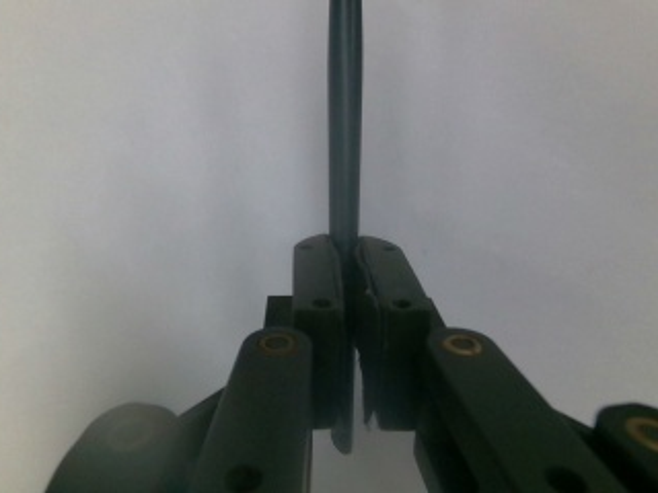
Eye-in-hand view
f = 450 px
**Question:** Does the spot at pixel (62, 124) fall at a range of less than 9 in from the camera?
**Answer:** yes

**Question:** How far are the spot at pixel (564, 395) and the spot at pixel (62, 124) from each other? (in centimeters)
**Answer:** 16.6 cm

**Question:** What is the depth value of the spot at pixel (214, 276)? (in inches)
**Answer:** 5.1 in

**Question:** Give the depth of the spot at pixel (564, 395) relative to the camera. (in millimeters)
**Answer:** 120 mm

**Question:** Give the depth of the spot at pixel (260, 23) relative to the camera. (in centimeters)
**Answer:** 13.6 cm

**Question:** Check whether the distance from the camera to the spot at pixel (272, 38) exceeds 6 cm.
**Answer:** yes

